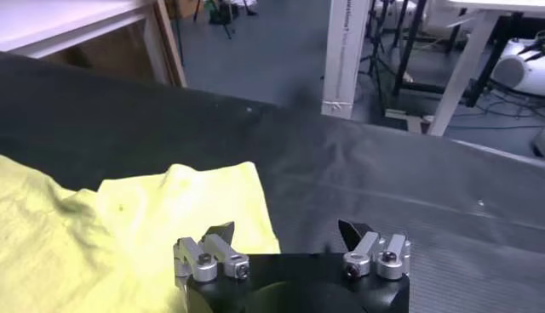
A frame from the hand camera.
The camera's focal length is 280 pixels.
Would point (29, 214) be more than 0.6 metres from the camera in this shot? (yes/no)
no
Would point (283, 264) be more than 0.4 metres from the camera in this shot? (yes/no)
no
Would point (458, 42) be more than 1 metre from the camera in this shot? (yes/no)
yes
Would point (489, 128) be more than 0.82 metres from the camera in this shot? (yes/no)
yes
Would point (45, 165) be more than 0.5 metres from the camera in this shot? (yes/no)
no
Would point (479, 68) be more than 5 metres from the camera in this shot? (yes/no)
no
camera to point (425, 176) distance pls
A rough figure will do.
0.30 metres
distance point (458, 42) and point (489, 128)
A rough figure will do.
1.56 metres
